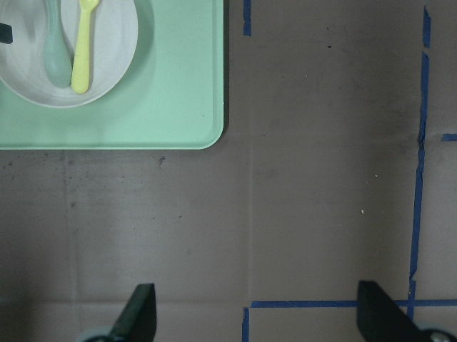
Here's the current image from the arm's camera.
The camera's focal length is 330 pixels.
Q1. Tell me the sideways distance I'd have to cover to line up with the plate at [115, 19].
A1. 6.3 in to the left.

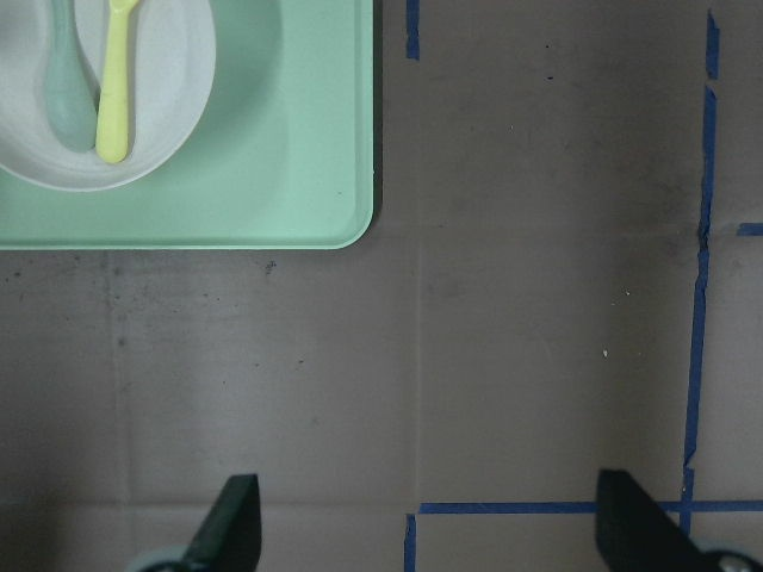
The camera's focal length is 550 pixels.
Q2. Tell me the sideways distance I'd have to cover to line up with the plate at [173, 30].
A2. 6.9 in to the left.

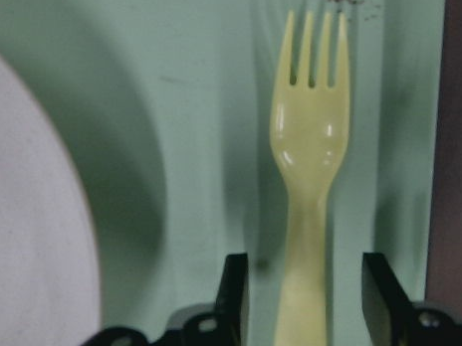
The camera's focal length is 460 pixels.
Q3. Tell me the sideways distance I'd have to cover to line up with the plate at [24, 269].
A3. 3.7 in to the left.

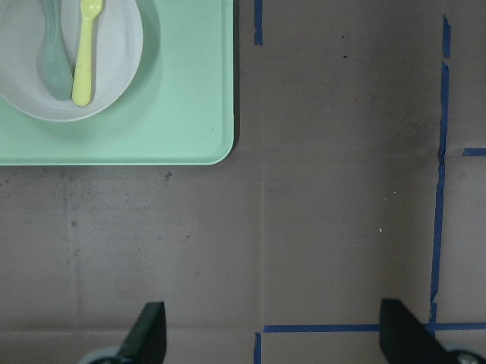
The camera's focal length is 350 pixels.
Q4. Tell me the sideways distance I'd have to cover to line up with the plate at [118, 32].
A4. 6.6 in to the left.

